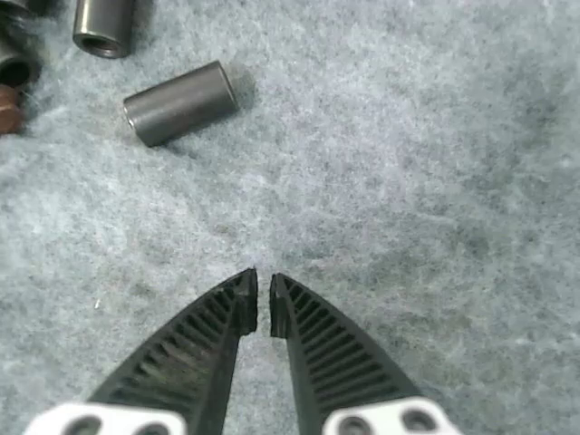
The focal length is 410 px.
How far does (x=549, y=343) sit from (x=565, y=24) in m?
0.113

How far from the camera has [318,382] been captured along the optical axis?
0.087m

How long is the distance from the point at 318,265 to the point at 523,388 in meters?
0.078

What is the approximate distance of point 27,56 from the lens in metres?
0.151

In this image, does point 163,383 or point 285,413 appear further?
point 285,413

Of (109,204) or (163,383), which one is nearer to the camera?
(163,383)

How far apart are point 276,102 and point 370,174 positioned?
1.74 inches

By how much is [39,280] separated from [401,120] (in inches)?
5.77

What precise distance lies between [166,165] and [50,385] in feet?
0.297

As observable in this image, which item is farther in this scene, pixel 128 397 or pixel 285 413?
pixel 285 413

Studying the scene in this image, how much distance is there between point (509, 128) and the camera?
0.146 m

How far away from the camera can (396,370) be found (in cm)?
8.9

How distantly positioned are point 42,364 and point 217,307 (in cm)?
8.5

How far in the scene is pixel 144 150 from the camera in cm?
15.6

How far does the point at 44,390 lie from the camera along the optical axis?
0.149 metres

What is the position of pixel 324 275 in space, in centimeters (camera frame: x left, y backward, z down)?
(-1.4, -14.6, 2.2)

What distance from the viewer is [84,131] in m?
0.158

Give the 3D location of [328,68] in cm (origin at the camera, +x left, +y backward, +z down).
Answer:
(-1.6, -15.4, -5.5)

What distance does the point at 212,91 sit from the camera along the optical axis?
0.139 m

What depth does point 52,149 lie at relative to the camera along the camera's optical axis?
15.8cm

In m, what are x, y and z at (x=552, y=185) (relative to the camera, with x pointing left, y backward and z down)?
(-0.092, -0.142, -0.010)
